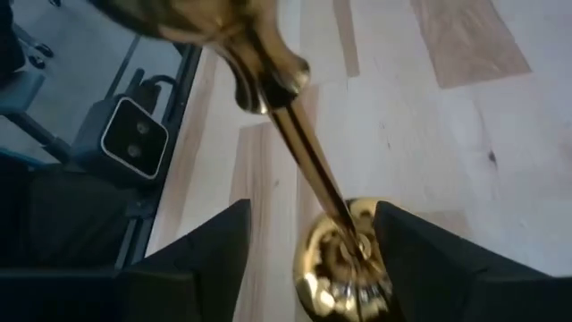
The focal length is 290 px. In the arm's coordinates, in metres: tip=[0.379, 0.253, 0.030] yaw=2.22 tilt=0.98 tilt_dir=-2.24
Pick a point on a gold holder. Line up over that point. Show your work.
Gold holder: at (342, 282)
Where the gripper would land: (315, 212)
Offset right in the picture ~ 0.003 m
Offset up in the picture ~ -0.020 m
Picture right, in the arm's axes = (cos(yaw), sin(yaw)) = (cos(2.22), sin(2.22)) = (-0.605, 0.797)
Picture up, in the arm's axes = (-sin(yaw), cos(yaw)) = (-0.797, -0.605)
Move = offset right * picture right + offset up * picture up = 0.003 * (-0.605, 0.797) + (-0.020) * (-0.797, -0.605) = (0.014, 0.014) m
New position = tip + move = (0.379, 0.253) + (0.014, 0.014) = (0.393, 0.267) m
Length of the move = sqrt(0.014**2 + 0.014**2) = 0.01980 m
Lined up to begin with (within 0.02 m)? 0.01980 < 0.02, so yes
